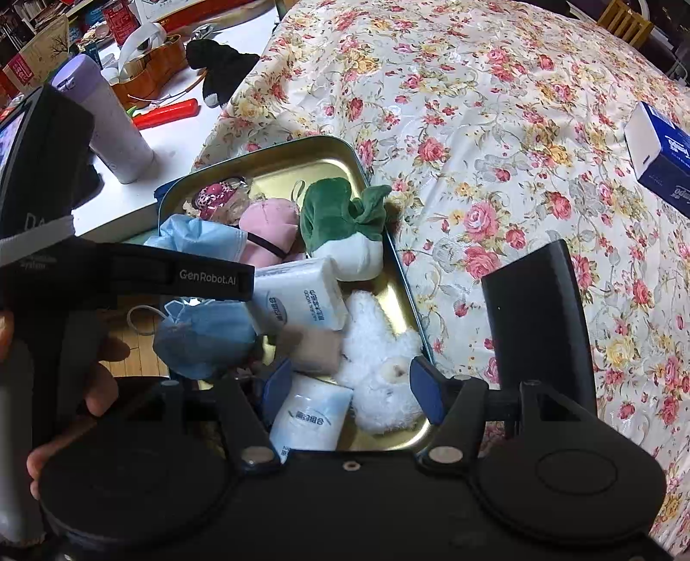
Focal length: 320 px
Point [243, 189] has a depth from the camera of 0.268 m.
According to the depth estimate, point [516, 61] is 0.263 m from the camera.
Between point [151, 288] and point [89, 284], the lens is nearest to point [89, 284].
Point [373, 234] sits 0.238 m from the camera.
